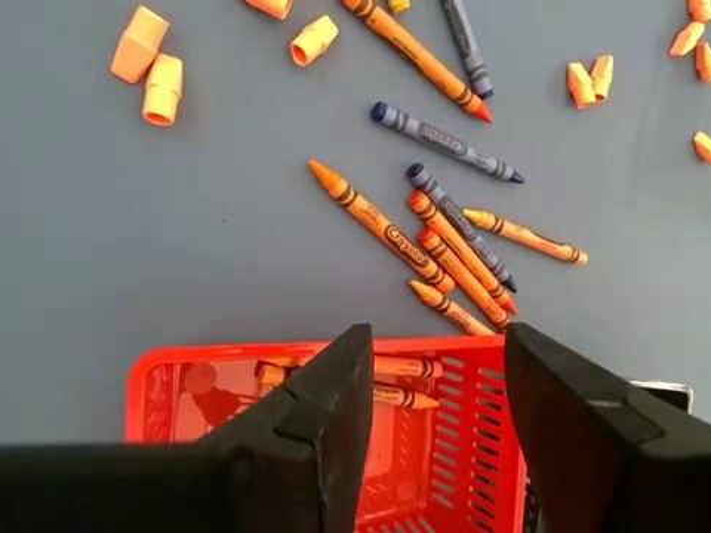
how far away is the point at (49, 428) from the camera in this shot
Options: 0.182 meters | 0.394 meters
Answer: 0.182 meters
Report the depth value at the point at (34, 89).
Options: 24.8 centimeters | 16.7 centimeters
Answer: 16.7 centimeters
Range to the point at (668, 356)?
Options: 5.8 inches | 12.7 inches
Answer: 12.7 inches
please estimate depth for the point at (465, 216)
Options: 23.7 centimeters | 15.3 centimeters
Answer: 23.7 centimeters
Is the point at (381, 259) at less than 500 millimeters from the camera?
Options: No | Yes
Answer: Yes
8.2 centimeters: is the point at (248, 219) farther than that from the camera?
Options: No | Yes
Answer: Yes
